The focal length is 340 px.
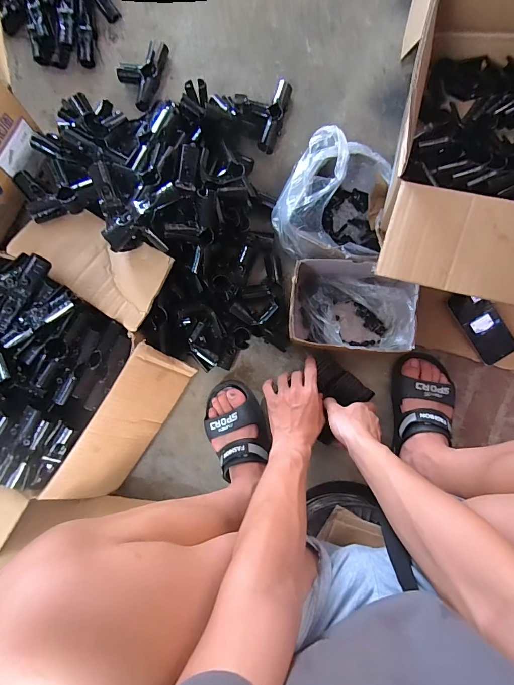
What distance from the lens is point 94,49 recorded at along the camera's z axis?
728mm

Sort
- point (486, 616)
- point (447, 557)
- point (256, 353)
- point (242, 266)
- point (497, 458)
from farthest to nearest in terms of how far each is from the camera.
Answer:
point (256, 353)
point (242, 266)
point (497, 458)
point (447, 557)
point (486, 616)

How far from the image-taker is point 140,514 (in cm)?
37.3

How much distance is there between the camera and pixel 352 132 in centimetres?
69.6

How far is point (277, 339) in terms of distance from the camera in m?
0.649

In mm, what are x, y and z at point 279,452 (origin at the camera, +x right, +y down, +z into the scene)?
(32, 155, 483)

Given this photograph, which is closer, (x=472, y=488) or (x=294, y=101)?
(x=472, y=488)

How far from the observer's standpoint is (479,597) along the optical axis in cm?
29.3

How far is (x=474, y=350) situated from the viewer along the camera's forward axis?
648 millimetres

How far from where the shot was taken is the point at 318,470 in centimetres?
64.5

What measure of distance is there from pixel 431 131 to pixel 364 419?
47.8 centimetres

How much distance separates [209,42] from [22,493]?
92.9cm

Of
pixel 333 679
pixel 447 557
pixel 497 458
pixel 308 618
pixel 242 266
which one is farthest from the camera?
pixel 242 266

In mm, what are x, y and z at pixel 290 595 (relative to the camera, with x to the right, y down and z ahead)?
(30, 229, 311)

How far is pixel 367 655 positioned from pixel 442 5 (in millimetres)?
826

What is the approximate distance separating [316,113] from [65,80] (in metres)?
0.541

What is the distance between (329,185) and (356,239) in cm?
15.3

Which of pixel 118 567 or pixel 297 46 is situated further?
pixel 297 46

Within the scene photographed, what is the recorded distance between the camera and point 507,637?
0.263 m

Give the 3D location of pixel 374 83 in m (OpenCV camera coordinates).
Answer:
(0.238, -0.524, 0.693)

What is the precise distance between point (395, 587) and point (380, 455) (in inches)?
5.67

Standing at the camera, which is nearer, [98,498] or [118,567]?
[118,567]

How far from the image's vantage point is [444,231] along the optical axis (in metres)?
0.482
